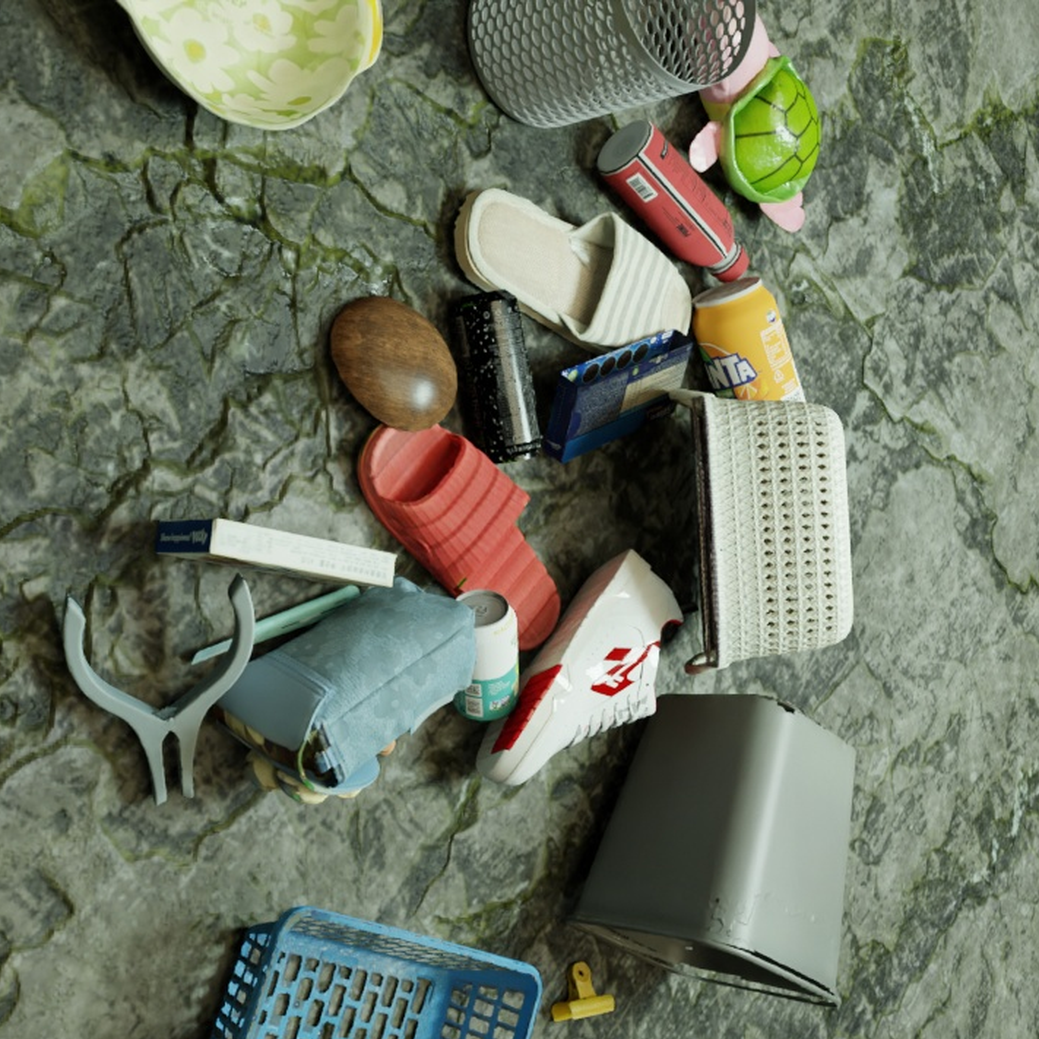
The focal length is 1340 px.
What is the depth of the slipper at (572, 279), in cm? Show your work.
Edges: (464, 201), (689, 330)
True span parallel to the image plane: about 22.3 cm
Span in the image = sqrt((689 - 464)^2 + (330 - 201)^2) = 259 px
Depth = focal length * true span / span in the image = 1340 * 22.3 / 259 = 115.4 cm
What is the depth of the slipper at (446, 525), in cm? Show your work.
Edges: (373, 430), (559, 616)
True span parallel to the image plane: about 21.1 cm
Span in the image = sqrt((559 - 373)^2 + (616 - 430)^2) = 263 px
Depth = focal length * true span / span in the image = 1340 * 21.1 / 263 = 107.5 cm
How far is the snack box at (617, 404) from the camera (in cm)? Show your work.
Edges: (547, 424), (689, 359)
True span parallel to the image plane: about 13.6 cm
Span in the image = sqrt((689 - 547)^2 + (424 - 359)^2) = 156 px
Depth = focal length * true span / span in the image = 1340 * 13.6 / 156 = 116.8 cm
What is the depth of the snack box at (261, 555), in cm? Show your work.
Edges: (156, 531), (394, 570)
True span parallel to the image plane: about 17.0 cm
Span in the image = sqrt((394 - 156)^2 + (570 - 531)^2) = 241 px
Depth = focal length * true span / span in the image = 1340 * 17.0 / 241 = 94.5 cm
